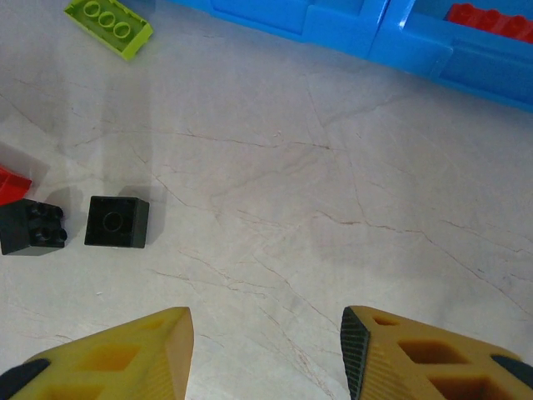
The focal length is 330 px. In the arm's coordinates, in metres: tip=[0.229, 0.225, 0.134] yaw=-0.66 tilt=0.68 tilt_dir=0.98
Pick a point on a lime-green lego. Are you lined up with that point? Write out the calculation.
Lime-green lego: pixel (110, 21)
Where the gripper would land if lowered vertically: (277, 296)
Offset right in the picture ≈ -0.123 m
Offset up in the picture ≈ 0.206 m
Picture right, in the arm's axes = (cos(yaw), sin(yaw)) = (cos(-0.66), sin(-0.66)) = (0.790, -0.613)
Picture up, in the arm's axes = (-sin(yaw), cos(yaw)) = (0.613, 0.790)
Move = offset right × picture right + offset up × picture up = -0.123 × (0.790, -0.613) + 0.206 × (0.613, 0.790) = (0.029, 0.238) m
Goal = tip + move = (0.229, 0.225) + (0.029, 0.238) = (0.258, 0.463) m
Distance to move = √(0.029² + 0.238²) = 0.240 m
Lined up (within 0.02 m)? 0.240 ≥ 0.02, so no
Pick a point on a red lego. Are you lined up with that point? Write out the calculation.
Red lego: pixel (515, 27)
Where the gripper would land if lowered vertically: (277, 296)
Offset right in the picture ≈ 0.155 m
Offset up in the picture ≈ 0.164 m
Picture right, in the arm's axes = (cos(yaw), sin(yaw)) = (cos(-0.66), sin(-0.66)) = (0.790, -0.613)
Picture up, in the arm's axes = (-sin(yaw), cos(yaw)) = (0.613, 0.790)
Move = offset right × picture right + offset up × picture up = 0.155 × (0.790, -0.613) + 0.164 × (0.613, 0.790) = (0.223, 0.035) m
Goal = tip + move = (0.229, 0.225) + (0.223, 0.035) = (0.452, 0.260) m
Distance to move = √(0.223² + 0.035²) = 0.226 m
Lined up (within 0.02 m)? 0.226 ≥ 0.02, so no
